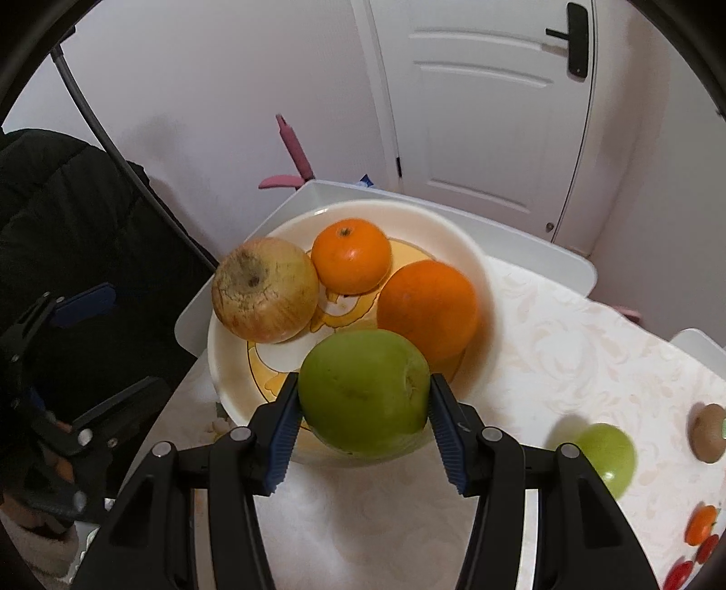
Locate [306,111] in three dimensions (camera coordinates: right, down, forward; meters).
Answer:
(-0.176, -0.612, 0.689)

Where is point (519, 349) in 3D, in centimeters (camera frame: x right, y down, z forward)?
(10.5, 2.7, 16.5)

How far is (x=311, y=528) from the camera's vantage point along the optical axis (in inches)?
5.11

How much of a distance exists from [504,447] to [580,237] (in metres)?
1.24

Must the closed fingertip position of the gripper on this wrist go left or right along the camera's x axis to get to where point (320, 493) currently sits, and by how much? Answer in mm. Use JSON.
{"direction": "left", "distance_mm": 27}

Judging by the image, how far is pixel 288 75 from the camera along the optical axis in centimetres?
56.4

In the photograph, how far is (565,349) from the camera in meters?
0.16

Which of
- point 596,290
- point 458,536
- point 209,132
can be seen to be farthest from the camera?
point 596,290

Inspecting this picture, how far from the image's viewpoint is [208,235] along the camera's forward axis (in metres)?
0.62

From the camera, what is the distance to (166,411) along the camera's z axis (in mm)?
183

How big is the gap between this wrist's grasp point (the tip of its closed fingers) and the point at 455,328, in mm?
54

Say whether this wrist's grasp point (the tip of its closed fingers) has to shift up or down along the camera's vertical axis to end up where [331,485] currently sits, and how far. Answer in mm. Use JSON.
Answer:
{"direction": "down", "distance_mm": 70}

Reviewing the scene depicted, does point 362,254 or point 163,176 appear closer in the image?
point 362,254

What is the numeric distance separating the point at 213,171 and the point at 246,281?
59.1 centimetres

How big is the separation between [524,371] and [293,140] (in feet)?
1.28

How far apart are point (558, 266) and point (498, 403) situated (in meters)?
0.11

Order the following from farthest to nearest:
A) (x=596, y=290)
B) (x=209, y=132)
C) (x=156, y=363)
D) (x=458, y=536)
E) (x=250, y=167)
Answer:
(x=596, y=290) → (x=250, y=167) → (x=209, y=132) → (x=156, y=363) → (x=458, y=536)

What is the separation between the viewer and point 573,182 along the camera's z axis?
0.72 m

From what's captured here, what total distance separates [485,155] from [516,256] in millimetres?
959

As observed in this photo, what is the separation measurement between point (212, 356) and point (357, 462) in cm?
11.7

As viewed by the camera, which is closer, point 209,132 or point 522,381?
point 522,381

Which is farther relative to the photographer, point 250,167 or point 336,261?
point 250,167

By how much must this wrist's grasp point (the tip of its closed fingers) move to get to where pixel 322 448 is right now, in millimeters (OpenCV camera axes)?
(-23, 38, 6)

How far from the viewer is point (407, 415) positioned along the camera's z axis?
9.3 centimetres

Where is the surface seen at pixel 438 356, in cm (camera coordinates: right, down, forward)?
(4.0, 2.4, 14.3)

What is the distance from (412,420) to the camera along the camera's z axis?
3.70 inches

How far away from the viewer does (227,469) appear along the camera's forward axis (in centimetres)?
5.9
